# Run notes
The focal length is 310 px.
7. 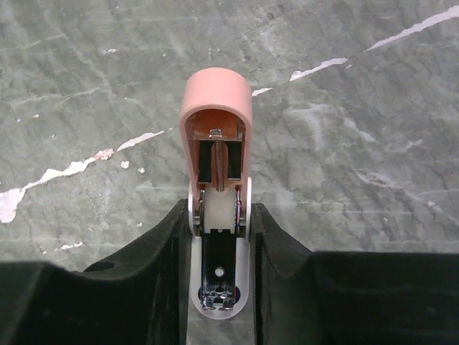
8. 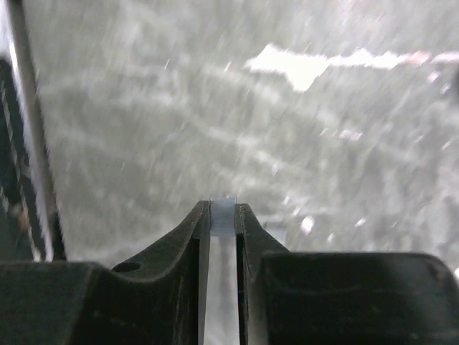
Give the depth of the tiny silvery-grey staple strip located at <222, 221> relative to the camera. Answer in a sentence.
The depth of the tiny silvery-grey staple strip located at <222, 221> is 6.2 inches.
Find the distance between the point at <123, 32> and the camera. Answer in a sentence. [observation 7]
The point at <123, 32> is at a depth of 6.3 inches.
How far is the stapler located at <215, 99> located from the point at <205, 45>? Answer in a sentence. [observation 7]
The stapler located at <215, 99> and the point at <205, 45> are 3.0 inches apart.
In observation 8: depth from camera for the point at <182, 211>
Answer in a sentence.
The point at <182, 211> is at a depth of 6.6 inches.
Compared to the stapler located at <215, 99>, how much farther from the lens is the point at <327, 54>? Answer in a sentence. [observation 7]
Measured from the camera, the point at <327, 54> sits behind the stapler located at <215, 99> by 2.4 inches.
